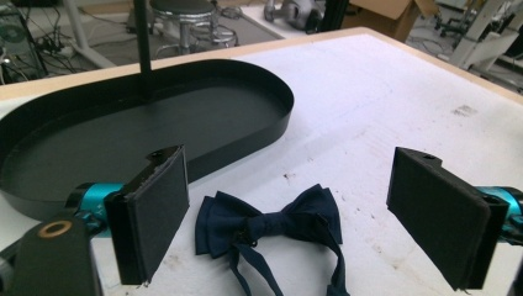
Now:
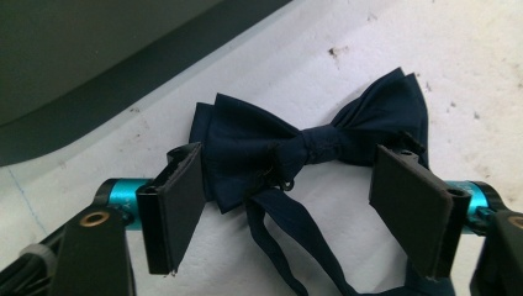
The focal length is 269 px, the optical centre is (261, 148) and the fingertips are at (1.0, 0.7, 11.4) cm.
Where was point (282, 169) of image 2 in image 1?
[250, 233]
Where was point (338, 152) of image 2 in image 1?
[284, 226]
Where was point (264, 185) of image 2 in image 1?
[240, 242]
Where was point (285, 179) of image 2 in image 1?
[252, 239]
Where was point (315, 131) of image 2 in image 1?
[270, 213]
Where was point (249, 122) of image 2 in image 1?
[234, 207]
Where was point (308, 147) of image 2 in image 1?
[266, 221]
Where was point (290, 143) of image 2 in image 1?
[255, 218]
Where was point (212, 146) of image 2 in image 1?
[211, 218]
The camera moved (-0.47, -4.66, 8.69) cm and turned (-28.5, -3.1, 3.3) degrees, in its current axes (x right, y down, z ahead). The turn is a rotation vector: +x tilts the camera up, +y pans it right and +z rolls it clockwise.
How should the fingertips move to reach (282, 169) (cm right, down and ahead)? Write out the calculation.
In image 1: (250, 233)
Lens distortion: small
Without the rotation = (250, 233) rotated by (28.5, 3.1, -3.3) degrees = (266, 96)
Disparity in y = 96 - 169 = -73 px
Pixels from centre = 96 - 148 = -52 px
Depth = (focal length · move down - pixels from centre · move ahead) / disparity = (269 · (-4.66) - (-52) · 8.69) / (-73) = (-1253.54 - (-451.88)) / (-73) = -801.66 / (-73) = 11.0 cm
Right of the camera = (x - centre x) · depth / focal length = (282 - 261) · 11.0 / 269 = 0.9 cm
Down from the camera = (y - centre y) · depth / focal length = (169 - 148) · 11.0 / 269 = 0.9 cm
Offset = (right, down, depth) - fingertips = (0.9, 0.9, 11.0) - (1.0, 0.7, 11.4) = (-0.1, 0.2, -0.4) cm
Between the fingers? yes
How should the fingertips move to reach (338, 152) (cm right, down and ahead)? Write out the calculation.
In image 1: (284, 226)
Lens distortion: small
Without the rotation = (284, 226) rotated by (28.5, 3.1, -3.3) degrees = (299, 87)
Disparity in y = 87 - 152 = -65 px
Pixels from centre = 87 - 148 = -61 px
Depth = (focal length · move down - pixels from centre · move ahead) / disparity = (269 · (-4.66) - (-61) · 8.69) / (-65) = (-1253.54 - (-530.09)) / (-65) = -723.45 / (-65) = 11.1 cm
Right of the camera = (x - centre x) · depth / focal length = (338 - 261) · 11.1 / 269 = 3.2 cm
Down from the camera = (y - centre y) · depth / focal length = (152 - 148) · 11.1 / 269 = 0.2 cm
Offset = (right, down, depth) - fingertips = (3.2, 0.2, 11.1) - (1.0, 0.7, 11.4) = (2.2, -0.5, -0.3) cm
Between the fingers? maybe
